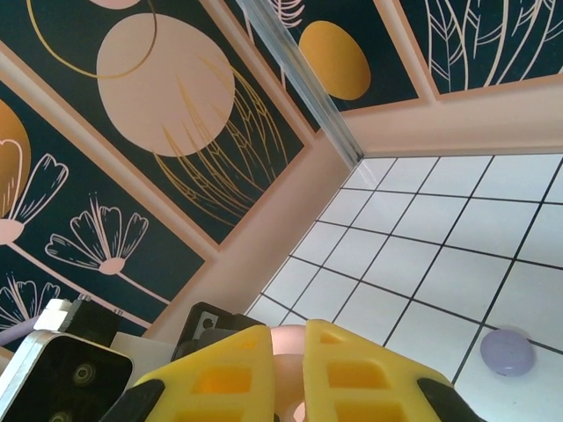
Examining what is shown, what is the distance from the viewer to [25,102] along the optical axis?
0.526 meters

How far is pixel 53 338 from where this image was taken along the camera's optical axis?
135 mm

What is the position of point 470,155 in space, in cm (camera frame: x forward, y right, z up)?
(63.2, 34.6, 10.9)

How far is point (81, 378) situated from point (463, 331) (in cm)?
42.6

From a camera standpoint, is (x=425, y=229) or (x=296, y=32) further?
(x=296, y=32)

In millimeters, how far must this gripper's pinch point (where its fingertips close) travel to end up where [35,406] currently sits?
104

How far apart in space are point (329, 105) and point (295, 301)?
459 mm

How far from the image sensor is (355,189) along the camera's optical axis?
76.9 centimetres

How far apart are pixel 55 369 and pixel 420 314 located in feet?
1.470

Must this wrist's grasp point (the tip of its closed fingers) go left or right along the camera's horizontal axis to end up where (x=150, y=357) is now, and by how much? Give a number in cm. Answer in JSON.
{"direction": "left", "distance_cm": 7.0}

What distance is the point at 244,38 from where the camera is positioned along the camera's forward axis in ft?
2.334

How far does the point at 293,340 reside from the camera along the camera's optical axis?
102 mm

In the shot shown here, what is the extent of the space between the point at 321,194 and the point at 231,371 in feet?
2.636

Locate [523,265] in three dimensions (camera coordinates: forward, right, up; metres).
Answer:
(0.435, 0.307, -0.064)

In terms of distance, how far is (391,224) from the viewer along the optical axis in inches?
24.74

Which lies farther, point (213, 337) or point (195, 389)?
point (213, 337)

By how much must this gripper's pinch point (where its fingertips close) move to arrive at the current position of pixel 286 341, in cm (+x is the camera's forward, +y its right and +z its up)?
(0.9, -0.1, -0.3)

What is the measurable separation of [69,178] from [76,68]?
178 millimetres

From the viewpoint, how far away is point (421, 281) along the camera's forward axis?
50.9cm

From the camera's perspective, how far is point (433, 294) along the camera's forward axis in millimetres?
483

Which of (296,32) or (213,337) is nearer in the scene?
(213,337)

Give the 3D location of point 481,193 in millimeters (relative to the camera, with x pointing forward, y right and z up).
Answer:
(552, 320, 33)

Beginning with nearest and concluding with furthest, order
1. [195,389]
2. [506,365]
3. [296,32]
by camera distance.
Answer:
[195,389] → [506,365] → [296,32]

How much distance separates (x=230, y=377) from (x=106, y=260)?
623 mm

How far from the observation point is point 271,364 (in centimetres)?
6.9

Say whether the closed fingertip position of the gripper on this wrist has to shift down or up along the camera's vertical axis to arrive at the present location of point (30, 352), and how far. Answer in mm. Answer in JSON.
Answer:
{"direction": "down", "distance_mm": 20}

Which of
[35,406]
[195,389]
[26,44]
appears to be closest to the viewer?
[195,389]
